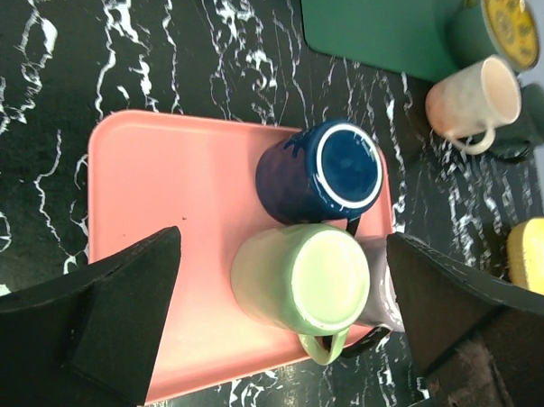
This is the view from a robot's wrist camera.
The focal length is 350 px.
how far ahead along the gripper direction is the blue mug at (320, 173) About 105 mm.
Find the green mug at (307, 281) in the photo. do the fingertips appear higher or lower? Higher.
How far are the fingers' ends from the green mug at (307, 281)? About 103 mm.
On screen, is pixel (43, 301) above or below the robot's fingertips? Below.
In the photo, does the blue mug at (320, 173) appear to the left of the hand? No.
